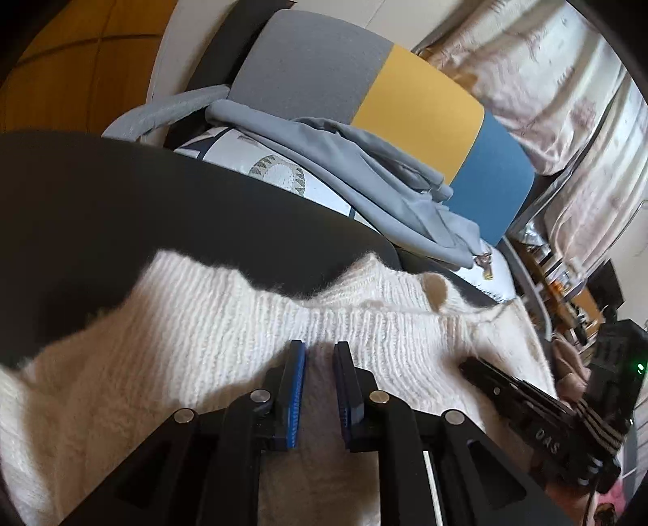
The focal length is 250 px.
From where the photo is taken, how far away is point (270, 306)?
0.428 ft

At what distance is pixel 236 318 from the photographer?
11.8 cm

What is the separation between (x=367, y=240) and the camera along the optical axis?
0.265 meters

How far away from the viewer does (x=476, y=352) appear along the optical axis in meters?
0.166

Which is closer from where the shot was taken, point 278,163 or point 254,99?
point 278,163

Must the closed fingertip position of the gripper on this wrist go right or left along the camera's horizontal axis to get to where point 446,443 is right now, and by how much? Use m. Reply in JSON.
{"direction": "right", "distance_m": 0.037}

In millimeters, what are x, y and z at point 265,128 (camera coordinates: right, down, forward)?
(-122, -352, 486)

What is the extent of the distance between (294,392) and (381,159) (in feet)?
2.129

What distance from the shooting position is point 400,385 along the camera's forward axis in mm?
123

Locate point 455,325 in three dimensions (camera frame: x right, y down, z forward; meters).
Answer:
(0.107, 0.034, 0.173)

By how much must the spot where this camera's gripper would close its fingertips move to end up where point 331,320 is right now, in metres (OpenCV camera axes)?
(0.007, -0.013, 0.008)

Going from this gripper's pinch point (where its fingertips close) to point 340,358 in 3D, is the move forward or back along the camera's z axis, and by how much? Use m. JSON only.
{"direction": "back", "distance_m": 0.028}

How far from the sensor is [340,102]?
0.580 metres

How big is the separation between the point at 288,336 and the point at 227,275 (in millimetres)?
47

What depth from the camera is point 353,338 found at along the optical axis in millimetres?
136

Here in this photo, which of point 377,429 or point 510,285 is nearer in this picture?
point 377,429

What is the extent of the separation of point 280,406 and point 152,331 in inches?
2.92

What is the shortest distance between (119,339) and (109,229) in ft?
0.336

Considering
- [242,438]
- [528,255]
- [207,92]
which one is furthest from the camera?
[528,255]

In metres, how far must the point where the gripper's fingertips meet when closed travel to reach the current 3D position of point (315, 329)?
0.010

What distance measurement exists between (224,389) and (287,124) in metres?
0.595

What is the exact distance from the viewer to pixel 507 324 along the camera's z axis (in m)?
0.217

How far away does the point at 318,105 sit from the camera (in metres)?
0.587

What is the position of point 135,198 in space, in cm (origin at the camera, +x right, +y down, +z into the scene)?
(-15.9, -7.2, 16.4)

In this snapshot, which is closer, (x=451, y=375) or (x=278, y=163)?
(x=451, y=375)

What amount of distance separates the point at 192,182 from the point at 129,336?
0.552 ft

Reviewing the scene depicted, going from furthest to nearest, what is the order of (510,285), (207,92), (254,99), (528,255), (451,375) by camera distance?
(528,255) → (510,285) → (254,99) → (207,92) → (451,375)
